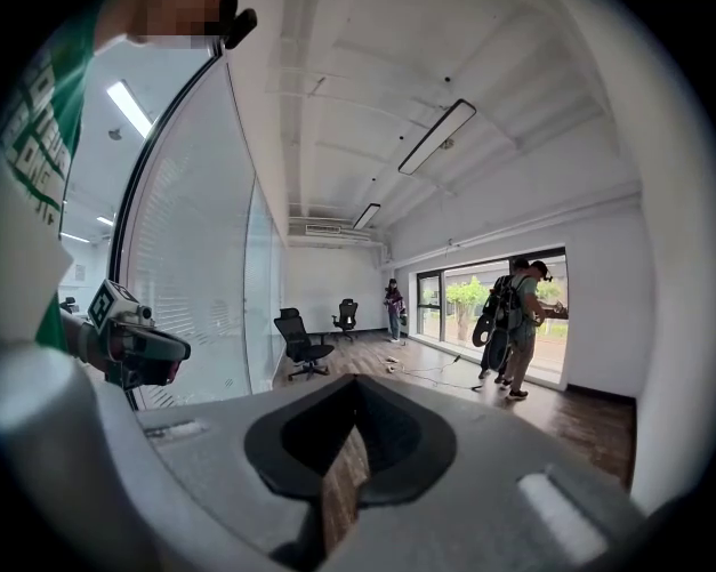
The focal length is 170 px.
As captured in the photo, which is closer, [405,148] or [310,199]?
[405,148]

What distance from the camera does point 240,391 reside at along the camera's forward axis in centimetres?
99.3

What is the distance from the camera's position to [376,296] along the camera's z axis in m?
5.133

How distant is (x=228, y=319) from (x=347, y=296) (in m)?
3.924

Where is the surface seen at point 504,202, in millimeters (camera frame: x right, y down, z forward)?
(2154, -1232, 1944)

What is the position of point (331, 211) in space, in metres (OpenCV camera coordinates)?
(-0.703, -1.990, 4.384)

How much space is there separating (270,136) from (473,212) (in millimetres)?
3210

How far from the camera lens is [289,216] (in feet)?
14.182

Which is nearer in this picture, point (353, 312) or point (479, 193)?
point (479, 193)

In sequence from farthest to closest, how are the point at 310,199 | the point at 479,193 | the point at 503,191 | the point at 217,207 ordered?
the point at 310,199
the point at 479,193
the point at 503,191
the point at 217,207

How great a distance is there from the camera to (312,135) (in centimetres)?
199.4

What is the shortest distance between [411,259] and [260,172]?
3.403m

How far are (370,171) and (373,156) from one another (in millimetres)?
376

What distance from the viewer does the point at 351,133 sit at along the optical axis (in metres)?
2.021

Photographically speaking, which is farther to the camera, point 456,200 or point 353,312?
point 353,312

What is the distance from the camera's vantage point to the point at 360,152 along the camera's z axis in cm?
241.9

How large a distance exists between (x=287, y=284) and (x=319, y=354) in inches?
113.08

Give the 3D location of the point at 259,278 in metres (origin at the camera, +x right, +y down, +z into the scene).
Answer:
(-1.151, -0.094, 1.867)

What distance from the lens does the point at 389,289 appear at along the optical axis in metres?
4.205

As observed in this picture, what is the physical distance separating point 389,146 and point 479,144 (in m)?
1.357

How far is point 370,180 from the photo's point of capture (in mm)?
3149

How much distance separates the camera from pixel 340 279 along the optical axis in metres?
4.873

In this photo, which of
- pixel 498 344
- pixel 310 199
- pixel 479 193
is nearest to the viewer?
pixel 498 344
